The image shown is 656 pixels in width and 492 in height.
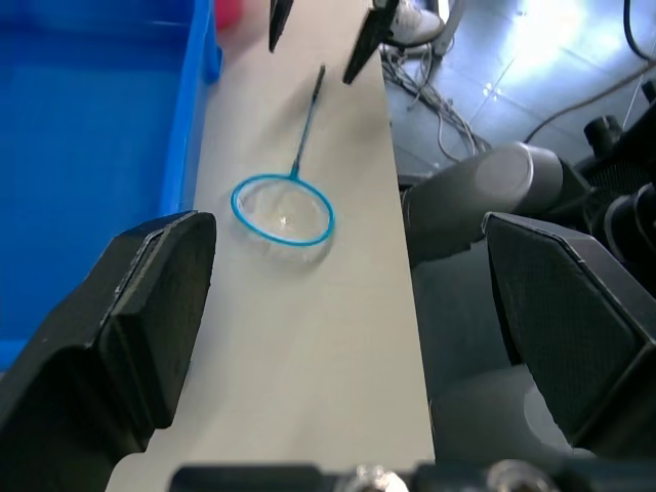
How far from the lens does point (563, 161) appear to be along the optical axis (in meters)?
0.409

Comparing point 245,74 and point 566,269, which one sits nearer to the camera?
point 566,269

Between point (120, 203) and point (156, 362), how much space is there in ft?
0.747

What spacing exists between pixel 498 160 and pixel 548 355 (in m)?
0.395

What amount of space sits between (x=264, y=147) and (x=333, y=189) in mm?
64

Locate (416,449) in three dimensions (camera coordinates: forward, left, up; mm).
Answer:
(236, -52, -120)

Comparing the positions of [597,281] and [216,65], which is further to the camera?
[216,65]

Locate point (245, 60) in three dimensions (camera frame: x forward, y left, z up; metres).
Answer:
(0.352, 0.073, 0.162)

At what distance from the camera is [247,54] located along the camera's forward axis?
35.6 cm

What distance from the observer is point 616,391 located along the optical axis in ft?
0.198

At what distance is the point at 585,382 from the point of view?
2.60 inches

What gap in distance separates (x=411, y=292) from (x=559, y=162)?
245mm

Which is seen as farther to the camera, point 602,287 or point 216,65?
point 216,65

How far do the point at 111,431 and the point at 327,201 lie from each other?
9.73 inches

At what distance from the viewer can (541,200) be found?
40.9 centimetres

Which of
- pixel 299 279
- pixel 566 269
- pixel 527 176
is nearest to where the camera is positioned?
pixel 566 269

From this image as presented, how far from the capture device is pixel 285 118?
0.336 meters

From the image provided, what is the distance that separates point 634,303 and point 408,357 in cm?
21.5

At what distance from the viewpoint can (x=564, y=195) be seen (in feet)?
1.354

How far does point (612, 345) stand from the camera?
0.197 ft

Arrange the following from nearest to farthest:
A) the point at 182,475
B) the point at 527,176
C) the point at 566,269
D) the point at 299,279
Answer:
the point at 182,475, the point at 566,269, the point at 299,279, the point at 527,176

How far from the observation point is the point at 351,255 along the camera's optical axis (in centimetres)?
29.5

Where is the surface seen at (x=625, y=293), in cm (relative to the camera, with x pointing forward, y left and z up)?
(6.2, -4.6, -0.7)
